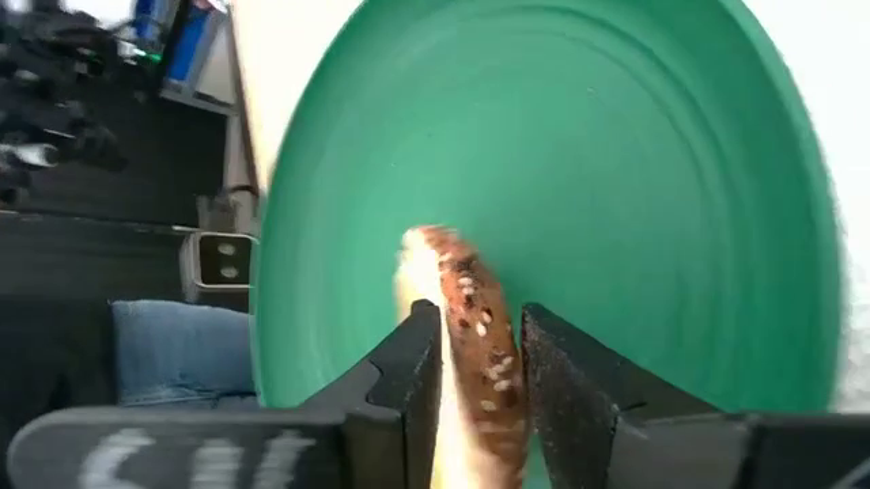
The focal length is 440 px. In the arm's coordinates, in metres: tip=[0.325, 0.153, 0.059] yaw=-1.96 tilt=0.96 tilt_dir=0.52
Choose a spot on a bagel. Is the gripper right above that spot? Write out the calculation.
Bagel: at (469, 341)
Going straight down, the gripper lands at: (596, 322)
Offset right in the image ≈ 0.007 m, after correcting for the viewing angle (in raw pixels, the point is left of the landing spot)
Offset up in the image ≈ -0.004 m
Image right, in the arm's axes = (cos(yaw), sin(yaw)) = (cos(-1.96), sin(-1.96)) = (-0.379, -0.925)
Image up, in the arm's axes = (-sin(yaw), cos(yaw)) = (0.925, -0.379)
Move = offset right × image right + offset up × image up = 0.007 × (-0.379, -0.925) + (-0.004) × (0.925, -0.379) = (-0.006, -0.005) m
New position = tip + move = (0.325, 0.153) + (-0.006, -0.005) = (0.319, 0.148) m
Distance to move = √((-0.006)² + (-0.005)²) = 0.008 m
Lined up (within 0.02 m)? 0.008 < 0.02, so yes
